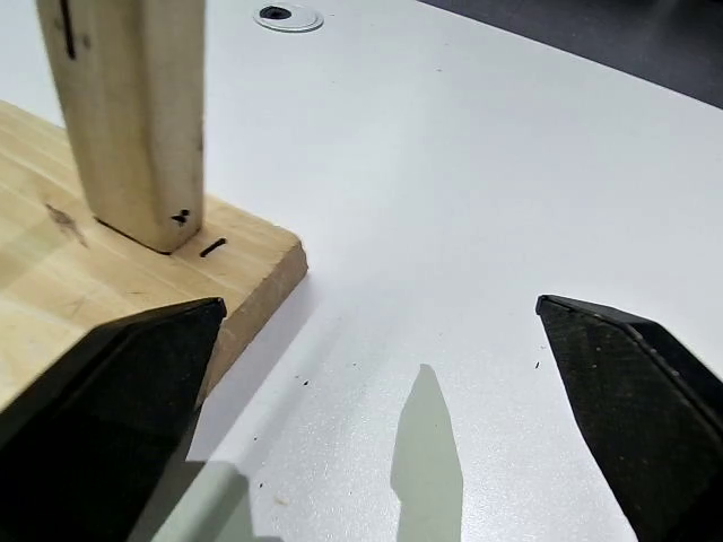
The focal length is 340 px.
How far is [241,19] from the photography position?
0.982ft

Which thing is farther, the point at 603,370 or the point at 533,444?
the point at 533,444

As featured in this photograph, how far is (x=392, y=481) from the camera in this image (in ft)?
0.383

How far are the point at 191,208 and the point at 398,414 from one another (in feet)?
0.359

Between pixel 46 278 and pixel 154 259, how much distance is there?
0.112ft

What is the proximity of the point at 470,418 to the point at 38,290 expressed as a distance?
0.520 feet

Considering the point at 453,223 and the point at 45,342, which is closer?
the point at 45,342

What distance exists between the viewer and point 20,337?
0.351 feet

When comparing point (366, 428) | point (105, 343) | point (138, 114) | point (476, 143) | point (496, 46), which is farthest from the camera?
point (496, 46)

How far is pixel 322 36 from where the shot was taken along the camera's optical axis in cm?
29.4

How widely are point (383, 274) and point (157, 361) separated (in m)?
0.106

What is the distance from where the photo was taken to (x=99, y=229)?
13.3cm

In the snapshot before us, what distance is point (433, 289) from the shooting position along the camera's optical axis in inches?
6.34

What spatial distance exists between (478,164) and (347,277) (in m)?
0.120

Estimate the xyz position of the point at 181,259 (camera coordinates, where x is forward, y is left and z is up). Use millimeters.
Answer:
(129, 72, 11)

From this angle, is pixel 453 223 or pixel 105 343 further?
pixel 453 223

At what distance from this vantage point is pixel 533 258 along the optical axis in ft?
0.583

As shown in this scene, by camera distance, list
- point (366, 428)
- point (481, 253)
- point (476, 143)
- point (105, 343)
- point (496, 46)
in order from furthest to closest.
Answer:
point (496, 46) → point (476, 143) → point (481, 253) → point (366, 428) → point (105, 343)

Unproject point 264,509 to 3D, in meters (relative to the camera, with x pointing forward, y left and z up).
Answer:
(0.110, 0.034, -0.071)

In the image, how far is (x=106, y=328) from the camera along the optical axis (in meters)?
0.067

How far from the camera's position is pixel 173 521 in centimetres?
10.6

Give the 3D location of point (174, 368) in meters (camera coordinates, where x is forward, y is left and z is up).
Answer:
(0.077, 0.045, -0.018)

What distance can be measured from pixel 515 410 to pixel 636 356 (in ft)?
0.254
